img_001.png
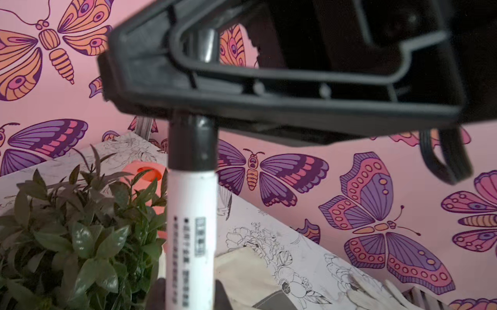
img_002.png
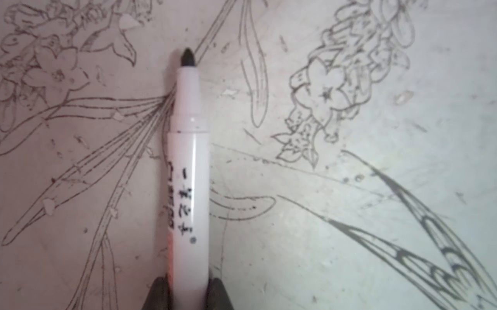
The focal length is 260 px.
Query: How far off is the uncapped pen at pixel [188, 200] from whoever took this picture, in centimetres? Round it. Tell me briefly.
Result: I'd say 8 cm.
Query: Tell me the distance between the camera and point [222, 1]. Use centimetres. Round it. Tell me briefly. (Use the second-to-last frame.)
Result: It's about 6 cm away.
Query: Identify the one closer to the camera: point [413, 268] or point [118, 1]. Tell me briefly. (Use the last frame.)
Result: Going with point [118, 1].
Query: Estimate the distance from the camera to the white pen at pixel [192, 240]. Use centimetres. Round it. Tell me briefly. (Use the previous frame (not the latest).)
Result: It's about 7 cm away.
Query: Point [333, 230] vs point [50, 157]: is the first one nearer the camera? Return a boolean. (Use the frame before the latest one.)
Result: False
